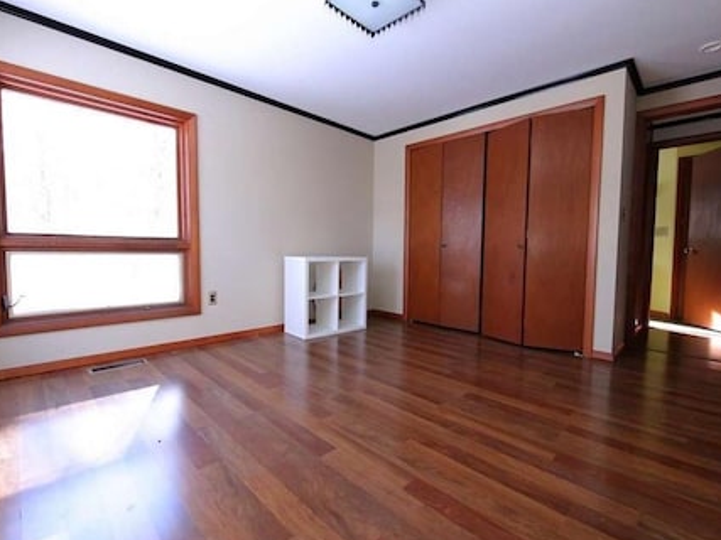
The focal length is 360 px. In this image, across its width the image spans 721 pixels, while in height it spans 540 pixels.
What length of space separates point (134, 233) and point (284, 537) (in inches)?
101

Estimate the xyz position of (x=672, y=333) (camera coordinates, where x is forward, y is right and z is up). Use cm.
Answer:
(373, 334, -68)

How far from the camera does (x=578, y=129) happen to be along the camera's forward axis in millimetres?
2811

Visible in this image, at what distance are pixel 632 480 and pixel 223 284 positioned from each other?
3.00m

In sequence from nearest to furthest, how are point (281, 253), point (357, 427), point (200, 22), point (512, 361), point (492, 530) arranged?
1. point (492, 530)
2. point (357, 427)
3. point (200, 22)
4. point (512, 361)
5. point (281, 253)

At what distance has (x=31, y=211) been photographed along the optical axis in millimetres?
2369

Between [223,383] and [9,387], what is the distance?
4.02 ft

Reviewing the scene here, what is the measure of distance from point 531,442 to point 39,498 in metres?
1.87

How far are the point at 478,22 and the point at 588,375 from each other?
7.94 feet

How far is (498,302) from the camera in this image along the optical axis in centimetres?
335

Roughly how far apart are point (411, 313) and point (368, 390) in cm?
215

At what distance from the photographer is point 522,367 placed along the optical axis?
2.58 meters

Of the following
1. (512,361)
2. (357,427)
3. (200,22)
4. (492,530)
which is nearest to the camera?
(492,530)

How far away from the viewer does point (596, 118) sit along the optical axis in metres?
2.71

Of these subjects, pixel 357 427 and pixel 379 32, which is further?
pixel 379 32

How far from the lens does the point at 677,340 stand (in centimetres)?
343

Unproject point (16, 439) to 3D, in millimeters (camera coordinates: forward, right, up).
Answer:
(1579, -1504, -747)

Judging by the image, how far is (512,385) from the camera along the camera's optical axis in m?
2.22

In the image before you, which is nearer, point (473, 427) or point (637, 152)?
point (473, 427)

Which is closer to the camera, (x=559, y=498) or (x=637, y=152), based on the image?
(x=559, y=498)

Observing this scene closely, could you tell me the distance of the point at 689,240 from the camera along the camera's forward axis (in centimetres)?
431

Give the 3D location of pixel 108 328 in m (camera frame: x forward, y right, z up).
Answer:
(2.62, -1.82, -0.43)

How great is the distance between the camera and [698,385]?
2.24m
